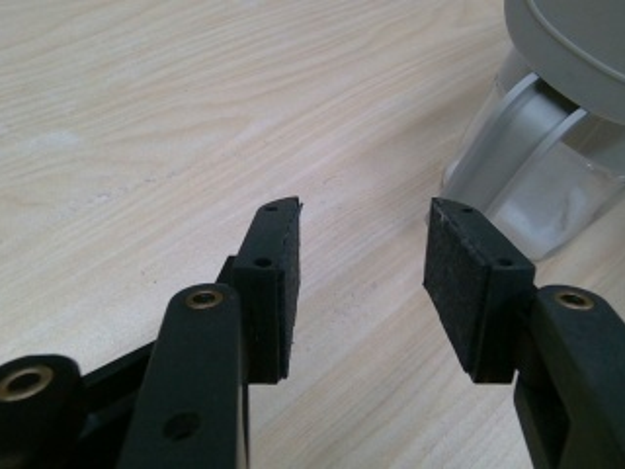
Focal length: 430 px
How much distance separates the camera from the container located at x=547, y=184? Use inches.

6.5

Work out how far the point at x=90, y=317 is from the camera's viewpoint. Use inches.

6.6

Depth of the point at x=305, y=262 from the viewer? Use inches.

7.5

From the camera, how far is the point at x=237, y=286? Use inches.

3.2

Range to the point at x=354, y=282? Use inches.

7.4

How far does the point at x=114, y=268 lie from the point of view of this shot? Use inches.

7.0

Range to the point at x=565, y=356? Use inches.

2.4

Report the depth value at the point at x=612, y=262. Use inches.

8.4

